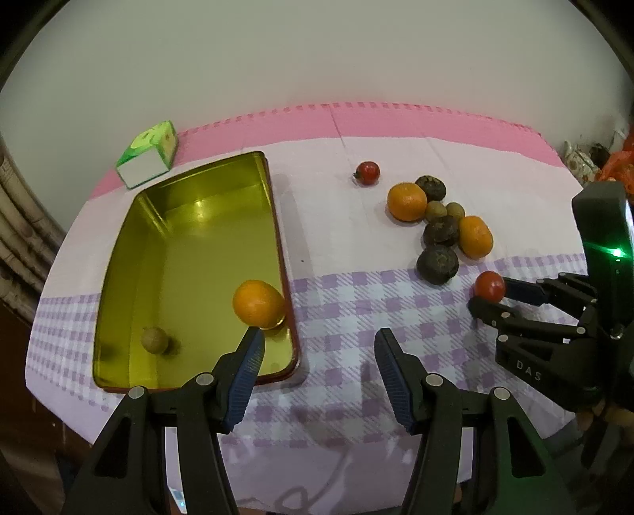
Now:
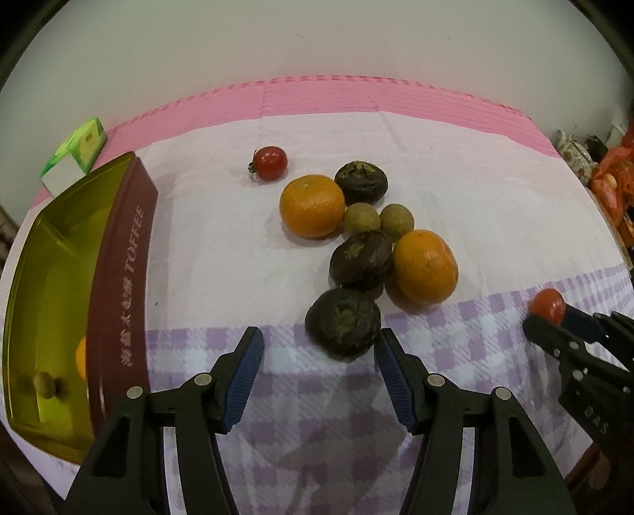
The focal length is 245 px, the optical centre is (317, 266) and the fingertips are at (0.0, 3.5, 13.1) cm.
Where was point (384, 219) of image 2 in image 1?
[449, 210]
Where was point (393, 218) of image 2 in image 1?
[454, 210]
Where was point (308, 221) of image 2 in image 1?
[409, 210]
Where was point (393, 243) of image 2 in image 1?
[458, 221]
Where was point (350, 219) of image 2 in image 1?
[430, 210]
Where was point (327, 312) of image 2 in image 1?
[431, 256]
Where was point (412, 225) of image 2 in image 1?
[464, 214]
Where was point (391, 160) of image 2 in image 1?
[442, 175]
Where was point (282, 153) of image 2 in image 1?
[376, 166]
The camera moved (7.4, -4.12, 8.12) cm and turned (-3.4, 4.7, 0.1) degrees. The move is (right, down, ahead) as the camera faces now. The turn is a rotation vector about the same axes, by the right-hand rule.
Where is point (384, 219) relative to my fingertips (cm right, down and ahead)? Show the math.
Same point in image 1: (449, 210)
Lens distortion: too large to triangulate
Depth by eye ≈ 14.5 cm
Right of the camera ≈ 4.2 cm
Down from the camera ≈ -2.9 cm
Offset = (right, down, depth) - fingertips = (4.2, -2.9, 14.5) - (0.0, 3.5, 13.1) = (4.2, -6.4, 1.4) cm
Between the fingers? no
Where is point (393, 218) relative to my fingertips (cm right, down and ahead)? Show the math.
Same point in image 1: (454, 210)
Lens distortion: too large to triangulate
Depth by eye ≈ 14.2 cm
Right of the camera ≈ 4.6 cm
Down from the camera ≈ -2.9 cm
Offset = (right, down, depth) - fingertips = (4.6, -2.9, 14.2) - (0.0, 3.5, 13.1) = (4.6, -6.4, 1.1) cm
Between the fingers? no
